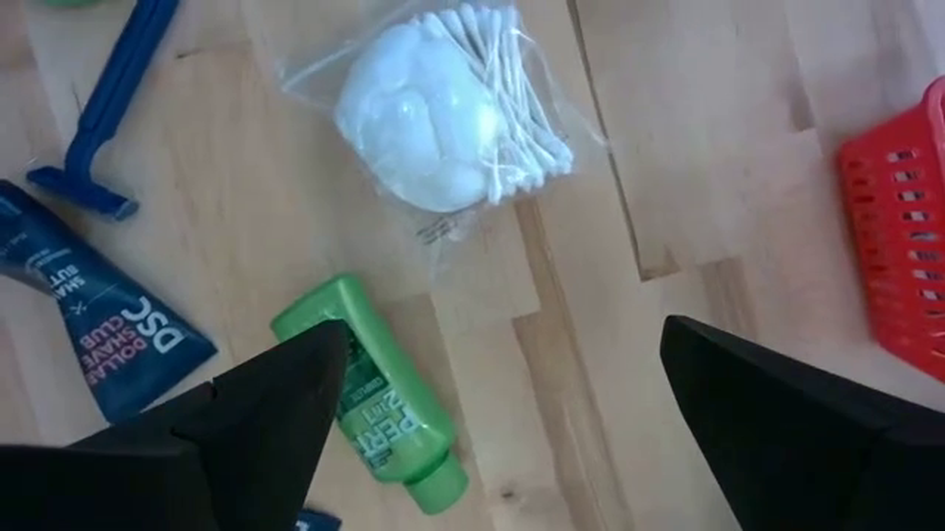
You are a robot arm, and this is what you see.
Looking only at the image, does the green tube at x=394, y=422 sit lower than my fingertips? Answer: yes
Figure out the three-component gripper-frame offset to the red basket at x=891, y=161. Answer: 5.4in right; 1.2in up; 2.9in forward
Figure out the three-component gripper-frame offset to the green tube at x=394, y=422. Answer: 1.5in left; 2.4in down; 2.0in forward
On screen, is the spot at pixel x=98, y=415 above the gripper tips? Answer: no
